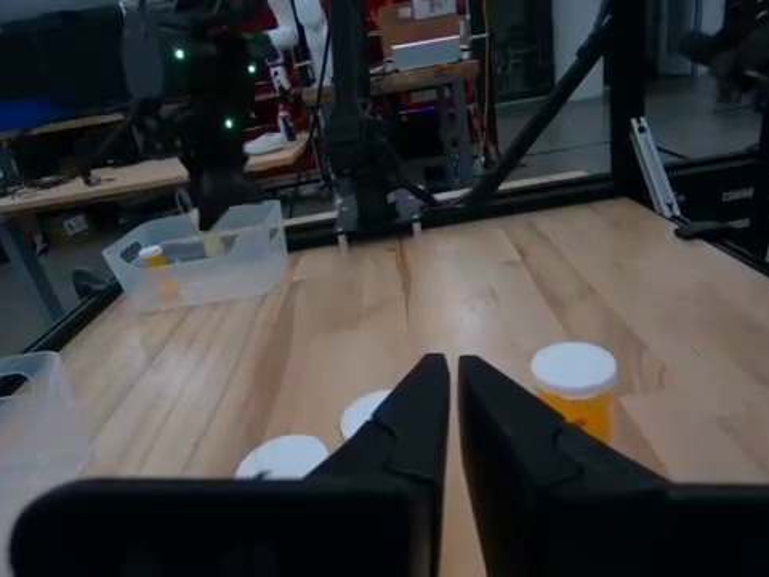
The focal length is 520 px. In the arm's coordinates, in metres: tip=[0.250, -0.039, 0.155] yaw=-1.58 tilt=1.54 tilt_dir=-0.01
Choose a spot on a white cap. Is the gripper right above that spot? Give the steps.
White cap: pixel (574, 367)
Going straight down, the gripper lands: below the picture
Error right in the picture ≈ 0.067 m
Error up in the picture ≈ 0.157 m
Picture right, in the arm's axes = (cos(yaw), sin(yaw)) = (cos(-1.58), sin(-1.58)) = (-0.009, -1.000)
Picture up, in the arm's axes = (-sin(yaw), cos(yaw)) = (1.000, -0.009)
Move = error right · picture right + error up · picture up = 0.067 · (-0.009, -1.000) + 0.157 · (1.000, -0.009) = (0.156, -0.068) m
Goal = tip + move = (0.250, -0.039) + (0.156, -0.068) = (0.406, -0.107) m
Length of the move = √(0.156² + (-0.068)²) = 0.170 m
Lined up (within 0.02 m)? 0.170 ≥ 0.02, so no
